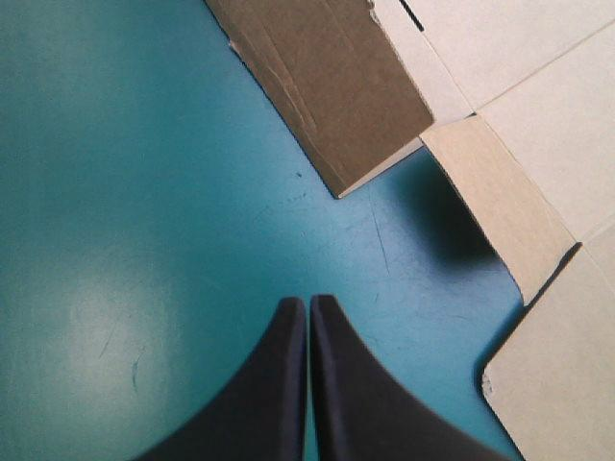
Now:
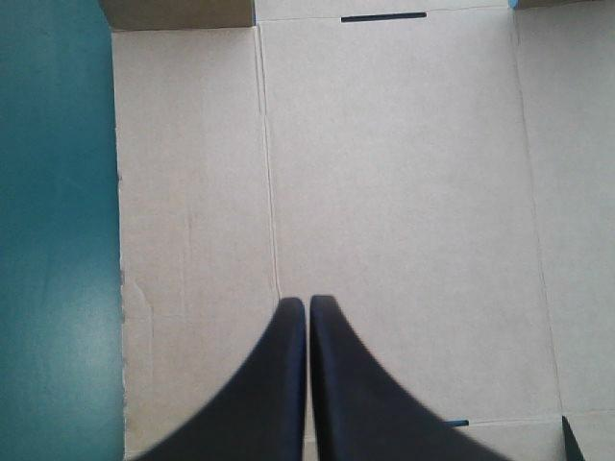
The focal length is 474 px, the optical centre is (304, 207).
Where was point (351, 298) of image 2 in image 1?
hidden
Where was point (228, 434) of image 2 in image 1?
on the gripper
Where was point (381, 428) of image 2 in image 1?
on the gripper
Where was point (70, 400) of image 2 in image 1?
out of view
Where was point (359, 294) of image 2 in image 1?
hidden
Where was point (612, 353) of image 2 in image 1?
out of view
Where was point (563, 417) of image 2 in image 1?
out of view
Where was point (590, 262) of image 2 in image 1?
out of view
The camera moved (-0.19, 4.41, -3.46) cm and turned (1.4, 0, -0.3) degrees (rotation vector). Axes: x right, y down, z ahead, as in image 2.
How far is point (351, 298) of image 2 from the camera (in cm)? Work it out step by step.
In image 1: hidden, so can't triangulate
Estimated depth ≈ 31.9 cm
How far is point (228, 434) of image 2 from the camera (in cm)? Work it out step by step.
In image 1: it moves with the camera, so can't triangulate
Estimated depth ≈ 6.4 cm
